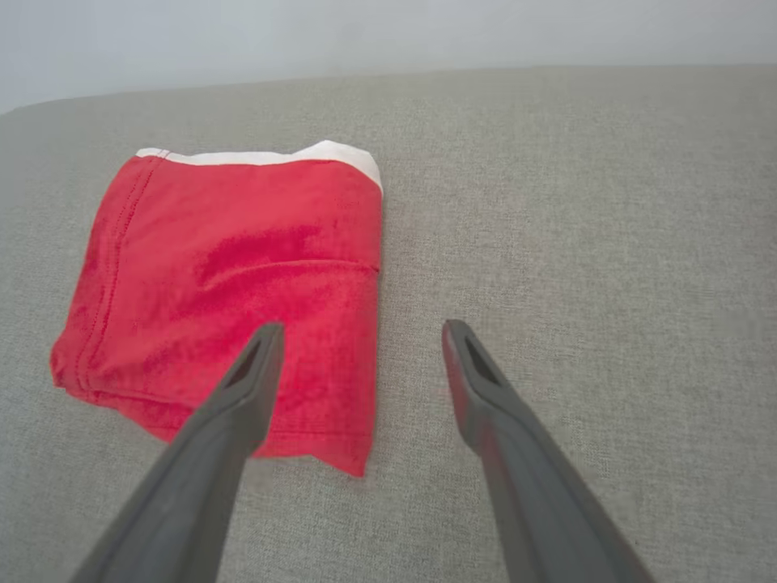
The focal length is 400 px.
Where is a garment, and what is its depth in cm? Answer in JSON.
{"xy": [222, 300], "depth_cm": 20.3}
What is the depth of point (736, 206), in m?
0.219
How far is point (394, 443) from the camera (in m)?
0.190
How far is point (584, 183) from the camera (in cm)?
24.4
